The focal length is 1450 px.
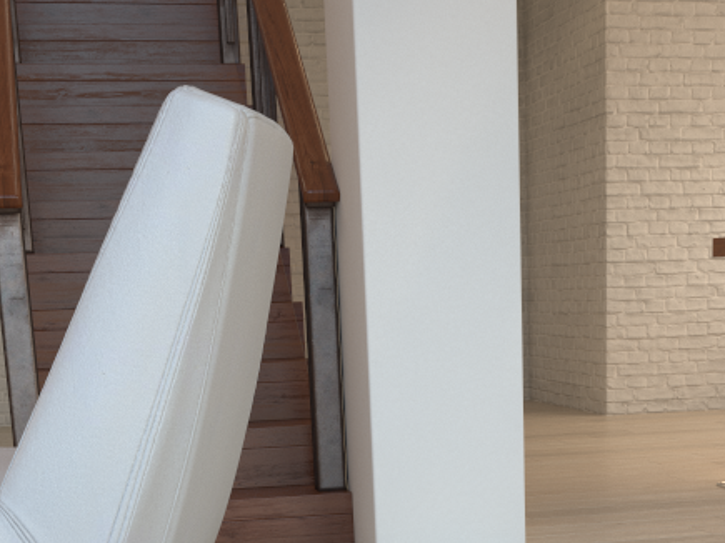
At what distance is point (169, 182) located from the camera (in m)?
1.83

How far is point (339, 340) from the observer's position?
178 inches

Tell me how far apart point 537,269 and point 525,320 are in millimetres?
403

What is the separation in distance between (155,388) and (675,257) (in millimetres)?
7357

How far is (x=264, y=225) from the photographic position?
2026 millimetres

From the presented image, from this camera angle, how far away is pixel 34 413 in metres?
1.79

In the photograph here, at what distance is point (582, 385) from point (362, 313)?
5218 millimetres

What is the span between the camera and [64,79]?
6.32 m

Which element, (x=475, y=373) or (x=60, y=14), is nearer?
(x=475, y=373)

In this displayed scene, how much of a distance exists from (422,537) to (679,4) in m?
5.47

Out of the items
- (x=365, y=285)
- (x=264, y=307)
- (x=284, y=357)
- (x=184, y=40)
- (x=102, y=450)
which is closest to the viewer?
(x=102, y=450)

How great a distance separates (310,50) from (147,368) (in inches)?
330

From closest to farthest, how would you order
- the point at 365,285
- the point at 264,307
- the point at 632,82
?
the point at 264,307 → the point at 365,285 → the point at 632,82

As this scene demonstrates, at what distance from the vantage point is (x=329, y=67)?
4542 mm

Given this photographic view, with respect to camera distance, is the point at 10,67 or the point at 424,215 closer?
the point at 424,215

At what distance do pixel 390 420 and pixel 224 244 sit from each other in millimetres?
2321

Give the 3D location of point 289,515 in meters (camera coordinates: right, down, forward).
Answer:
(-0.23, 0.72, 4.43)

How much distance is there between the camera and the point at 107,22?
6.85 meters

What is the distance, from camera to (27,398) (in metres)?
4.35

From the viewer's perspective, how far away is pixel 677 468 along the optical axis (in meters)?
6.04

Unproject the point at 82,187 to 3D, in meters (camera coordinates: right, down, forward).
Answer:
(-1.05, -0.29, 5.82)

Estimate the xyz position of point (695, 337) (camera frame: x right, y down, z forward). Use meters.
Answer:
(2.00, 0.38, 8.87)
